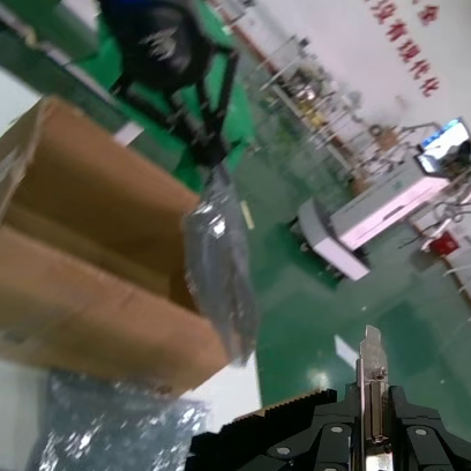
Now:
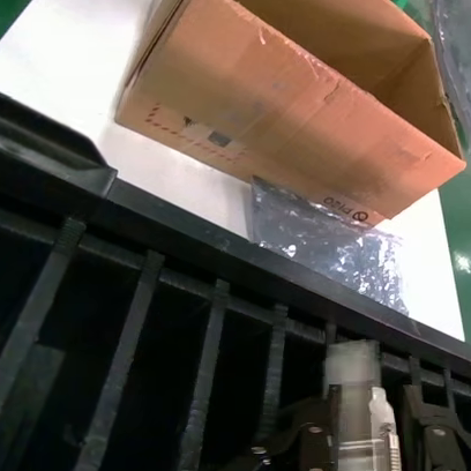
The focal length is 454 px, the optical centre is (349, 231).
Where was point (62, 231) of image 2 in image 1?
out of view
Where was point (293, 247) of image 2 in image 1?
[88, 435]
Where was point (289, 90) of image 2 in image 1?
[85, 300]
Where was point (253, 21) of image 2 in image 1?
[49, 255]
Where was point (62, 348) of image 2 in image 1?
out of view
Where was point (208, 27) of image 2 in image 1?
[4, 259]
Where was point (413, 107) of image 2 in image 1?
hidden
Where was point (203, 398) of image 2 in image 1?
out of view
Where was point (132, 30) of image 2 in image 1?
out of view
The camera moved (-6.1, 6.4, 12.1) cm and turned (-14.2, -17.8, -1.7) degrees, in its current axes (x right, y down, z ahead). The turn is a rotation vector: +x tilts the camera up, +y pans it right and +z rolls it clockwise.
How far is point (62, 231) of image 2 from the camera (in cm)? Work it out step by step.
In image 1: out of view, so can't triangulate
Estimated depth ≈ 20.6 cm
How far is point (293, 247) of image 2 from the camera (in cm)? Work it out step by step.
In image 1: (88, 435)
Lens distortion: too large to triangulate
Estimated depth ≈ 46.1 cm
